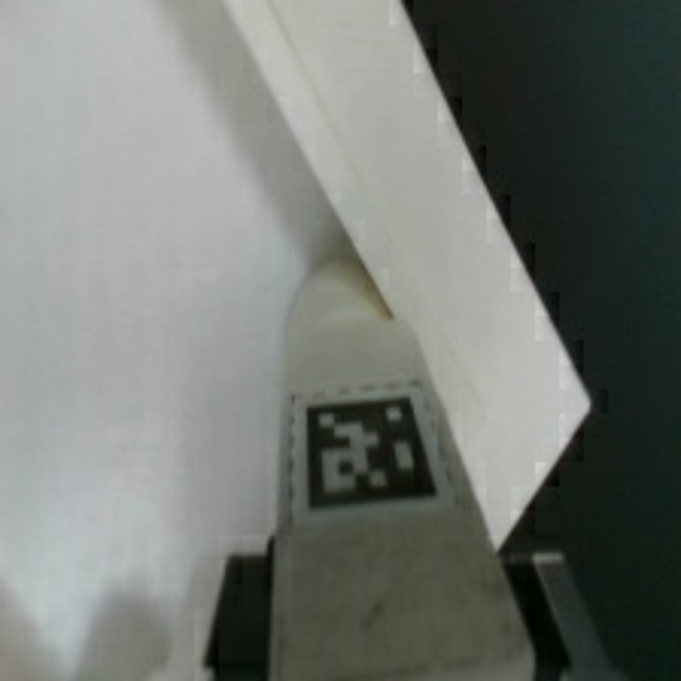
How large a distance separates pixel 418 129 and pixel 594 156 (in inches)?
2.58

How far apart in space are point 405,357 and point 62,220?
3.91 inches

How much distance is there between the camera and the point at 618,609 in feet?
0.571

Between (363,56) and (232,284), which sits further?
(232,284)

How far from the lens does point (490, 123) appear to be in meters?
0.137

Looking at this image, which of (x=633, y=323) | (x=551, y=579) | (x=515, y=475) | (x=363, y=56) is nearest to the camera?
(x=551, y=579)

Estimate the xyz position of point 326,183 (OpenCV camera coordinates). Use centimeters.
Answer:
(-0.4, -1.9, 10.9)

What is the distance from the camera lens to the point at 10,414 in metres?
0.142

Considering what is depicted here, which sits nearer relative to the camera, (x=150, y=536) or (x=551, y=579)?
(x=551, y=579)

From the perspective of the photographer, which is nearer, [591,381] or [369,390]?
[369,390]

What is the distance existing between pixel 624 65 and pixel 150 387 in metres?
0.147

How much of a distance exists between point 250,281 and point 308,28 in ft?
0.165

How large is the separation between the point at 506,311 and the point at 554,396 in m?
0.020

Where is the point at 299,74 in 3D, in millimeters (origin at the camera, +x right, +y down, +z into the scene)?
(-10, -32, 104)

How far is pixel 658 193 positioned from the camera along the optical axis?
0.145 m

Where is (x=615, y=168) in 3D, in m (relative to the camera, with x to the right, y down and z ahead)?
(0.080, -0.028, 0.143)

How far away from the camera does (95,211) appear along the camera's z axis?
0.435 feet

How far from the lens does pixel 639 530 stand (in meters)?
0.168

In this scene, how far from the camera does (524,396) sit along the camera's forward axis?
0.406ft

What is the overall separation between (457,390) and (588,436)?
2.55 inches

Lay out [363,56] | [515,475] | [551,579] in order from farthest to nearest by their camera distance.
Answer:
[515,475] > [363,56] > [551,579]

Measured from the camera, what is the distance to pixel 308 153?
10.8cm

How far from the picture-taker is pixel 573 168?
0.464ft
